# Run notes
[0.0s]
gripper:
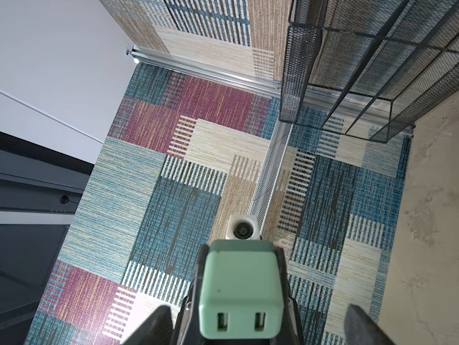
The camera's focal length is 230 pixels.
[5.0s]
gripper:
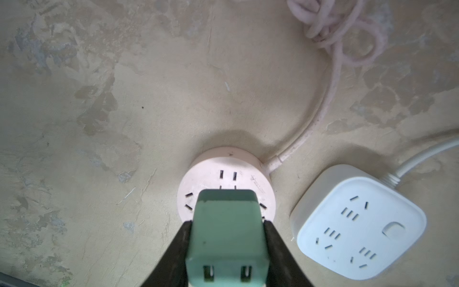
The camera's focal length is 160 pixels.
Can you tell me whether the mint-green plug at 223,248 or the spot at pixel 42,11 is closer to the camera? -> It looks like the mint-green plug at 223,248 is nearer.
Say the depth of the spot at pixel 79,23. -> Looks like 157 mm.
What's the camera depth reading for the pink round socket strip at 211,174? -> That's 154 mm.
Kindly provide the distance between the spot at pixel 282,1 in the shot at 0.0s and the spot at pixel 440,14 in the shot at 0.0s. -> The distance is about 295 mm.
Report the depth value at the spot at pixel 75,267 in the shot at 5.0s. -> 249 mm.
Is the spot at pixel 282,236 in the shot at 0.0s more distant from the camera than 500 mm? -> yep
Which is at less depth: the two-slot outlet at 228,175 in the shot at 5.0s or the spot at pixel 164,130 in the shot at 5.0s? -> That's the two-slot outlet at 228,175 in the shot at 5.0s.
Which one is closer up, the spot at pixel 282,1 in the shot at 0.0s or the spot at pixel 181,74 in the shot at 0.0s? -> Should be the spot at pixel 282,1 in the shot at 0.0s.
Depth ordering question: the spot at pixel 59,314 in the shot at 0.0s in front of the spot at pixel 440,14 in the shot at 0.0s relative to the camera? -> nope
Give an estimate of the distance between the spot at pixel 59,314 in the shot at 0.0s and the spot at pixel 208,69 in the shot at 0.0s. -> The distance is about 842 mm.
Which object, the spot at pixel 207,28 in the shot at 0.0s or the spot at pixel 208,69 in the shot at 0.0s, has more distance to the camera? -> It would be the spot at pixel 208,69 in the shot at 0.0s.
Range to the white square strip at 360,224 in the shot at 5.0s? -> Estimated at 153 mm.
